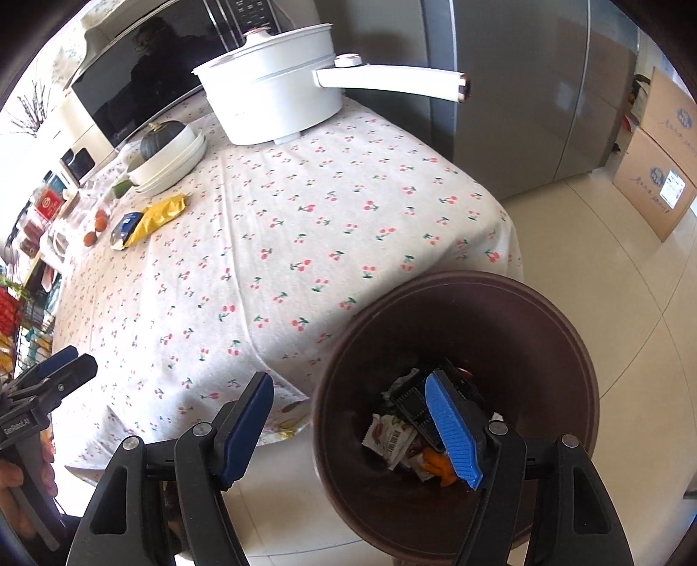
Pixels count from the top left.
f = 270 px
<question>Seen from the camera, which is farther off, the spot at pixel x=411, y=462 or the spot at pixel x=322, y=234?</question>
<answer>the spot at pixel x=411, y=462</answer>
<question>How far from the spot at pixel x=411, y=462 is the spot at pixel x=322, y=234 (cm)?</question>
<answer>34.5cm</answer>
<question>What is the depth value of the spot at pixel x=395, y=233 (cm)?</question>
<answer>22.2cm</answer>
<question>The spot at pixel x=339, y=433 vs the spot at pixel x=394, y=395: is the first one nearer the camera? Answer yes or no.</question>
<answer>yes</answer>
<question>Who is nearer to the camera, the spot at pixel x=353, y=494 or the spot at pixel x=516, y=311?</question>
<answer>the spot at pixel x=353, y=494</answer>
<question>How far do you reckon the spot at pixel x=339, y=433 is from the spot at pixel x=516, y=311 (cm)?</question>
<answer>20.8cm</answer>
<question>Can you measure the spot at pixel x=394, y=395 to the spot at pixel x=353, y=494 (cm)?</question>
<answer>21.1cm</answer>
